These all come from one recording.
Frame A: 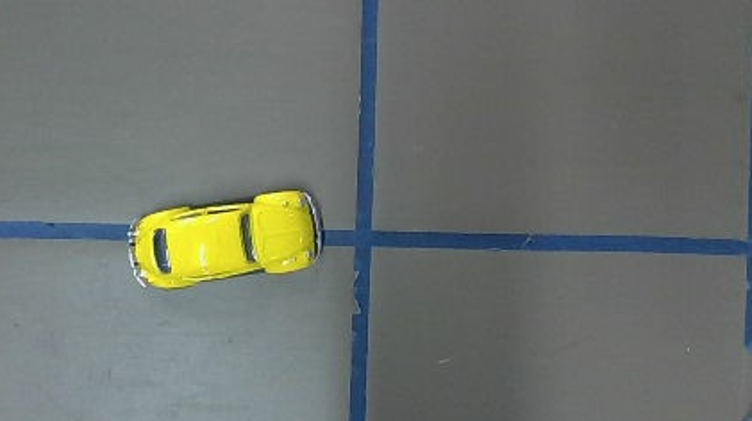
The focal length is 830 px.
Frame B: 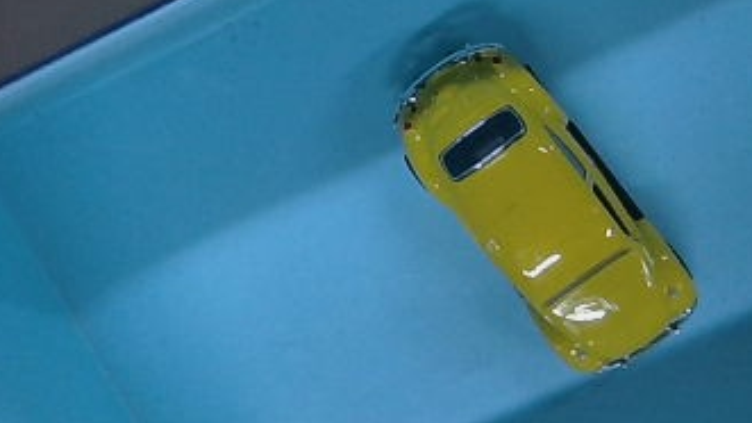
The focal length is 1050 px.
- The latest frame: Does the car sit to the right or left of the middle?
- Right.
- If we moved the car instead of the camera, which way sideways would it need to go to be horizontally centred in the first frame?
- Right.
